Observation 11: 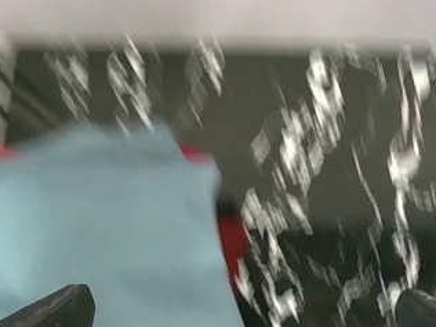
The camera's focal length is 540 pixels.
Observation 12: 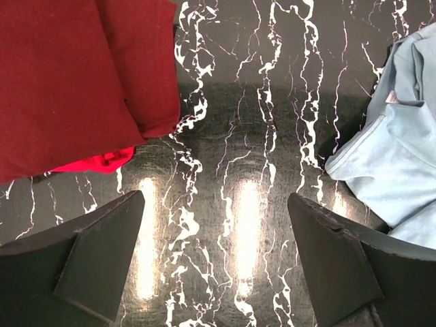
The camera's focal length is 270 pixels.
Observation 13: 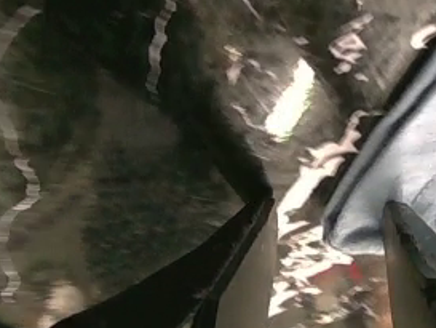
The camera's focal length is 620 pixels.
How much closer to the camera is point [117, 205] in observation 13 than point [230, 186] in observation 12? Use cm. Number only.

22

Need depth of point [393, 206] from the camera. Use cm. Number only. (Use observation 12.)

38

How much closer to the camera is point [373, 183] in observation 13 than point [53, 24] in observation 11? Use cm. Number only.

32

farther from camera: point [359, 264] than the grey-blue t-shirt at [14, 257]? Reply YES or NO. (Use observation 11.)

YES.

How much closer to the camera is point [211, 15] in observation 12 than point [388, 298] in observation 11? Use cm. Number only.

5

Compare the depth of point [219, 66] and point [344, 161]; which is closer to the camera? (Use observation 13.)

point [219, 66]

